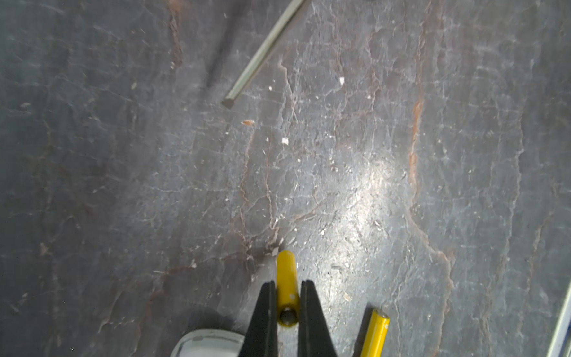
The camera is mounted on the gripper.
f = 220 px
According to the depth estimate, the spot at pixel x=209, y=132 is 129 millimetres from the camera.
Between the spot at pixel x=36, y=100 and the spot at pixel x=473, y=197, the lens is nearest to the spot at pixel x=36, y=100.
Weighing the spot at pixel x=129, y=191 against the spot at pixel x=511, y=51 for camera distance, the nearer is the spot at pixel x=129, y=191.
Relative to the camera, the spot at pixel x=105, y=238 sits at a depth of 122 millimetres.
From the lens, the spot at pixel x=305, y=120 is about 136 millimetres away.
